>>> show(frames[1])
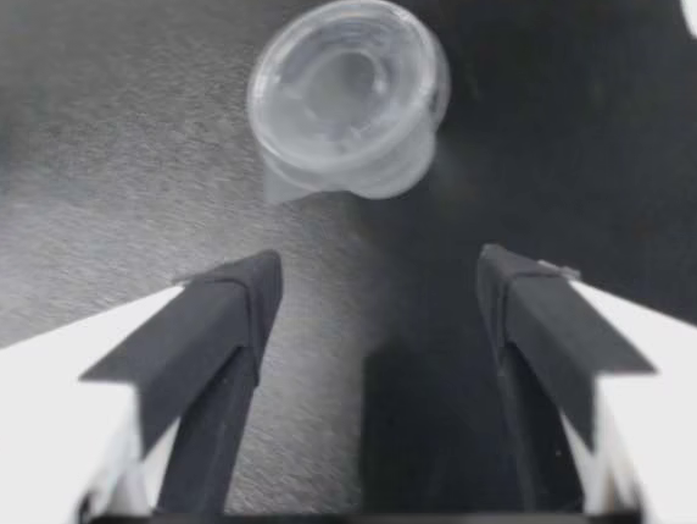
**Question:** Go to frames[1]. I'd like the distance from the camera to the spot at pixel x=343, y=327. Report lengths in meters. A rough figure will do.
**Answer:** The camera is 0.16m from the spot at pixel x=343, y=327.

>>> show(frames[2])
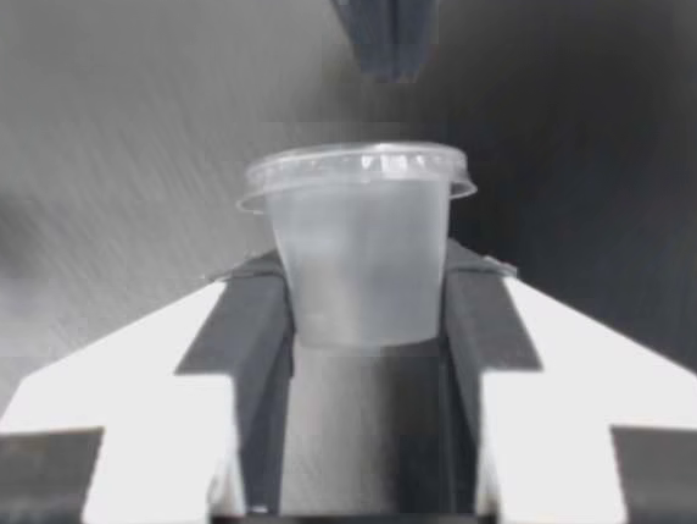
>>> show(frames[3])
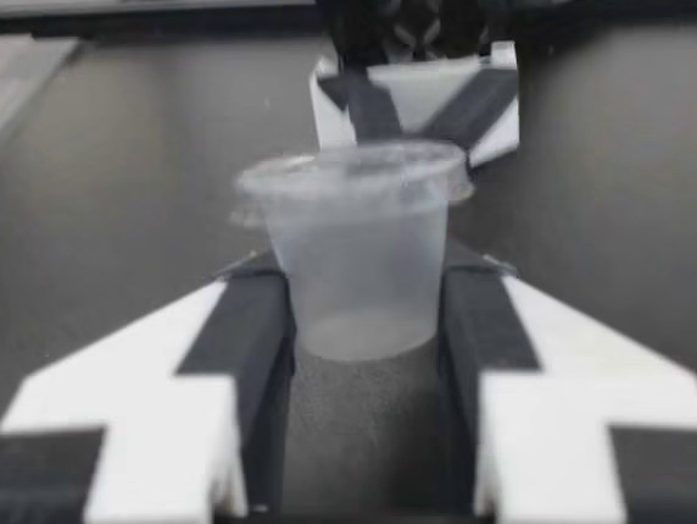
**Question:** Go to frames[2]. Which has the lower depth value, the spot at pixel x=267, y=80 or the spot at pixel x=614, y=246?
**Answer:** The spot at pixel x=614, y=246 is the nearer one.

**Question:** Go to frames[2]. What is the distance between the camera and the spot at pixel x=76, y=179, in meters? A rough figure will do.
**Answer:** 0.21m or so.

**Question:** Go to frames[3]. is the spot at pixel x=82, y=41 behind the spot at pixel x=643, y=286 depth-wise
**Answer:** Yes

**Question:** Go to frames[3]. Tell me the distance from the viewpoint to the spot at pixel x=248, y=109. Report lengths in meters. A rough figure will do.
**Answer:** 0.46m, roughly.

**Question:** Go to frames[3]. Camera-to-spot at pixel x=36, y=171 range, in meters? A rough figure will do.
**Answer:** It's 0.41m away.

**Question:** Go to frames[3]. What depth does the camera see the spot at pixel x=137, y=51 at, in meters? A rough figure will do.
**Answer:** The camera is 0.56m from the spot at pixel x=137, y=51.

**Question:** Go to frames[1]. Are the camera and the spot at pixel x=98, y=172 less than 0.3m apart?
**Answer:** Yes

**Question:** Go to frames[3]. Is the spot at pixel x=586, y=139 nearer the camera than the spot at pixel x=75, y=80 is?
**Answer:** Yes

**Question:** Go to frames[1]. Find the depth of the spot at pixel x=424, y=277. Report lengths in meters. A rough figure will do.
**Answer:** It's about 0.16m away.

